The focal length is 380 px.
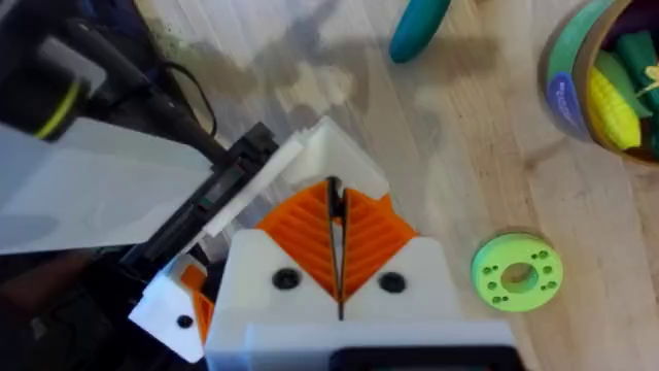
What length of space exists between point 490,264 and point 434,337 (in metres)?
0.317

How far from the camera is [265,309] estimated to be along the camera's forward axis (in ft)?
0.405

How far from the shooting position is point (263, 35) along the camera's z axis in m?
0.355

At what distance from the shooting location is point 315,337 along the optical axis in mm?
106

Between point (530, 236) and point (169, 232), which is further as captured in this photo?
point (530, 236)

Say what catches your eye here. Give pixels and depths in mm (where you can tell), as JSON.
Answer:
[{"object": "plain white holder", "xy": [321, 149], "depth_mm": 204}, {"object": "bucket", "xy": [561, 63], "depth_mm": 292}, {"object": "teal vegetable", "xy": [421, 25], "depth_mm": 312}, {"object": "flat green ring disc", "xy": [517, 273]}]

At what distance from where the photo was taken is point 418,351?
0.102 metres

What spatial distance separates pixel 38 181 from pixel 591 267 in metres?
0.477

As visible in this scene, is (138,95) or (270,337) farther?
(138,95)

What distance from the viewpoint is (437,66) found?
351 millimetres

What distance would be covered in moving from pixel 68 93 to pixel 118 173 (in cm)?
5.9

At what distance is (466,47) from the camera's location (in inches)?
13.55

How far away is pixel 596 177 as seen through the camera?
37.3cm

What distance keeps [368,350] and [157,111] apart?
17.2cm

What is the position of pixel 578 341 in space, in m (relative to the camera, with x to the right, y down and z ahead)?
(0.283, 0.188, 0.436)

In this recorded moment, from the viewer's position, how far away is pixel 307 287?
0.442ft

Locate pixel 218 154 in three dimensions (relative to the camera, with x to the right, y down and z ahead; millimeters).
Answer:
(-64, -14, 208)
